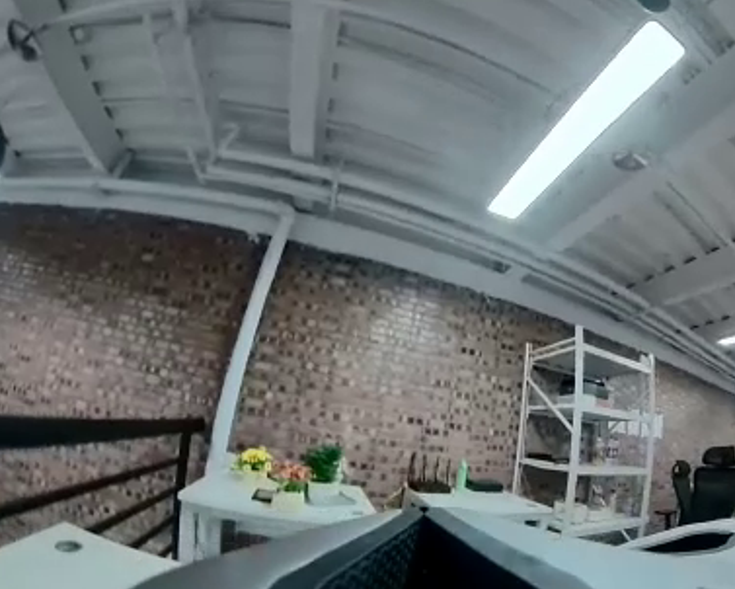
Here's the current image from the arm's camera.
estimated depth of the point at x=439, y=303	233 cm
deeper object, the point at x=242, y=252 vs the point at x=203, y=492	the point at x=242, y=252
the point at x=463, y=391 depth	207 cm
